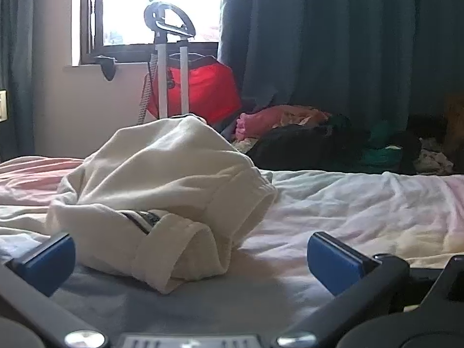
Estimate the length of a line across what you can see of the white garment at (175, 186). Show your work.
Real size: about 20.4 cm
Edges: (106, 272), (218, 134)
Size in the image = sqrt((218 - 106)^2 + (272 - 134)^2) = 178 px
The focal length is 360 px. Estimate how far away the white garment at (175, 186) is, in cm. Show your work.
Distance from the camera = focal length * real size / size in the image = 360 * 20.4 / 178 = 41.3 cm
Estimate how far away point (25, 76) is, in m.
1.81
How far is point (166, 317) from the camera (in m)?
0.31
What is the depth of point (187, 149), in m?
0.43
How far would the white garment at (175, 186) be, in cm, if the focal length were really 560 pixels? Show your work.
Distance from the camera = focal length * real size / size in the image = 560 * 20.4 / 178 = 64.2 cm
